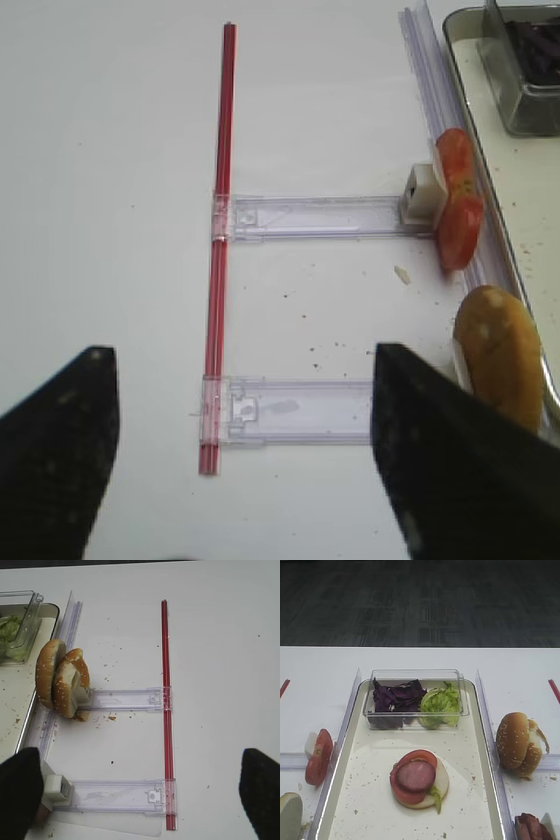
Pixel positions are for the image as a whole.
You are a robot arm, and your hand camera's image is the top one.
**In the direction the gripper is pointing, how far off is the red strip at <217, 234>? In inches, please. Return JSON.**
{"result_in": 11}

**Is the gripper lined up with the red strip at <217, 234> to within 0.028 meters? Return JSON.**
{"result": false}

